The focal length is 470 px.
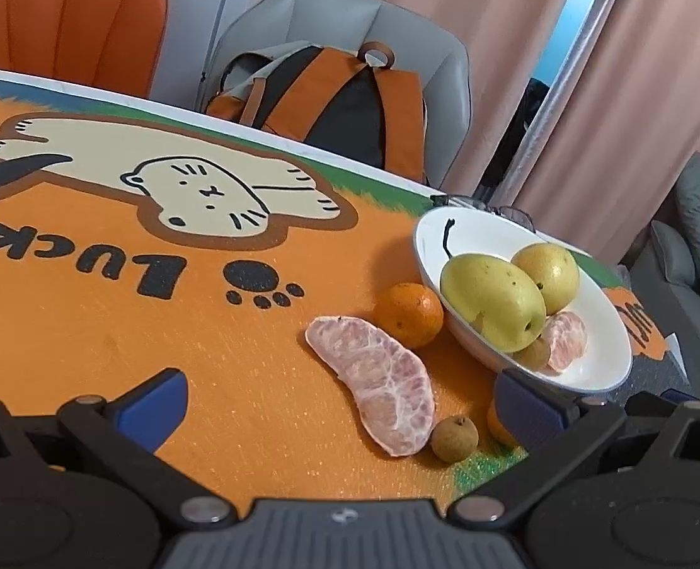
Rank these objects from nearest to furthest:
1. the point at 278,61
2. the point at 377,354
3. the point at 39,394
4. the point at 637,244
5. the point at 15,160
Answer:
the point at 39,394
the point at 377,354
the point at 15,160
the point at 278,61
the point at 637,244

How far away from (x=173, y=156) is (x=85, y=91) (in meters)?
0.171

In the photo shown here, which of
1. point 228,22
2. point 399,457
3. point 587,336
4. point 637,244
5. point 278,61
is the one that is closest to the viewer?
point 399,457

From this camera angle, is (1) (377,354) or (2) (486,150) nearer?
(1) (377,354)

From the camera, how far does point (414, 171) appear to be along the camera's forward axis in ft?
2.327

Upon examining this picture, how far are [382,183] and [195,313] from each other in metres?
0.285

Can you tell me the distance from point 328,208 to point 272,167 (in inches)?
2.86

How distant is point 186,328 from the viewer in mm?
250

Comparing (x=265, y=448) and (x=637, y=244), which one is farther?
(x=637, y=244)

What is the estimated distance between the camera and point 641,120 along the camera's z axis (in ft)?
4.857

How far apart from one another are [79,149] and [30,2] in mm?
694

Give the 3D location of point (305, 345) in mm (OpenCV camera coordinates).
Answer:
(-26, 36, 274)

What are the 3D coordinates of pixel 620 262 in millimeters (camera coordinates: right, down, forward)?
(1293, -91, 1970)

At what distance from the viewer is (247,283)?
0.296 metres

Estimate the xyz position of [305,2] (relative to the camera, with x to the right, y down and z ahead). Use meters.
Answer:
(-0.080, -0.520, 0.751)

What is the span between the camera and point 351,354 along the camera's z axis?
263 millimetres

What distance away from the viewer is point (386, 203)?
0.454 m

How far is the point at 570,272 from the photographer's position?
34.7cm

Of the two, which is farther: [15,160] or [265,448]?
[15,160]

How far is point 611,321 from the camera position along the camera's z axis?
36.4cm

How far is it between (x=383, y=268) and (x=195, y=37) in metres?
0.852

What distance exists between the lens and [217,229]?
327 millimetres

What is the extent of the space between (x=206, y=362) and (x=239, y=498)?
0.258 ft
